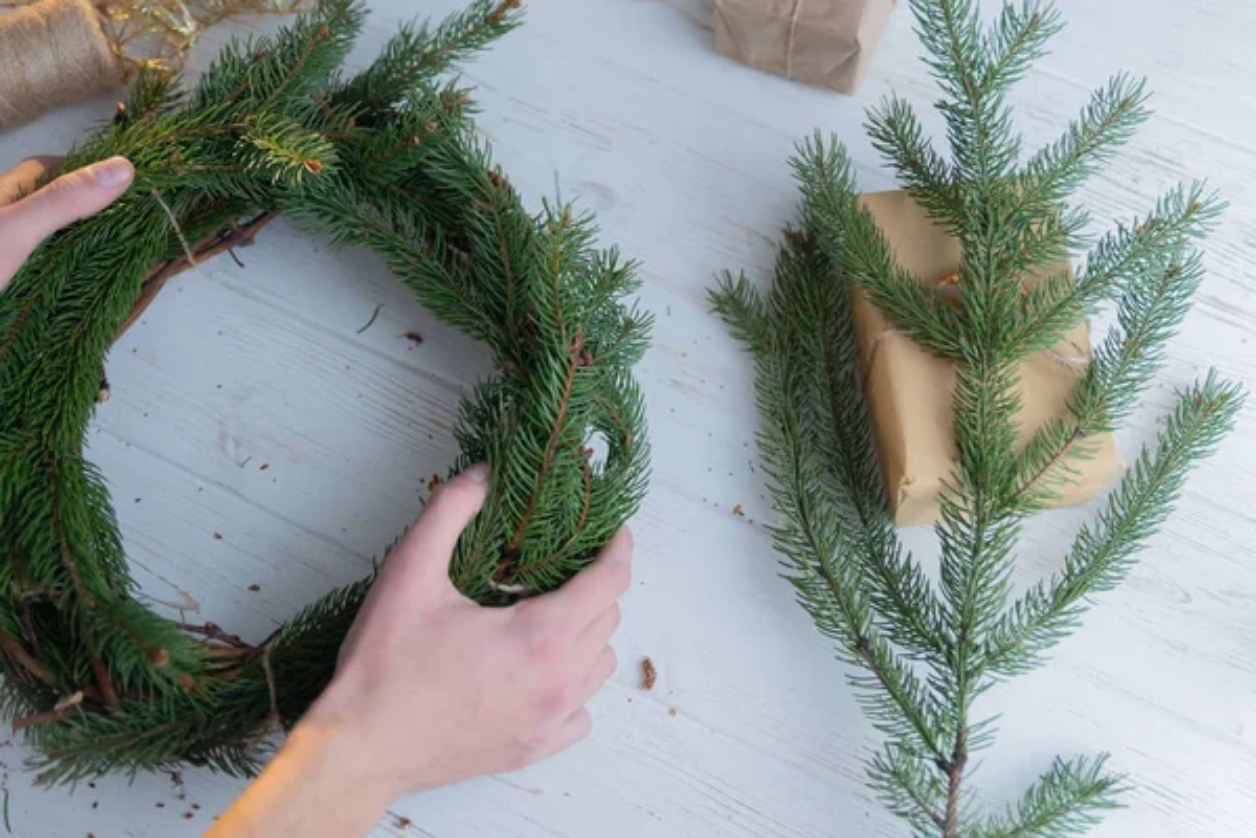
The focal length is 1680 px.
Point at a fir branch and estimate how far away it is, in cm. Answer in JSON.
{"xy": [1116, 531], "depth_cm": 79.2}
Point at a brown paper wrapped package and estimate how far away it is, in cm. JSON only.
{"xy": [932, 382], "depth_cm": 80.9}
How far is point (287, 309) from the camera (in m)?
0.862
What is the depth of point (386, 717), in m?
0.738
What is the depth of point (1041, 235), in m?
0.803
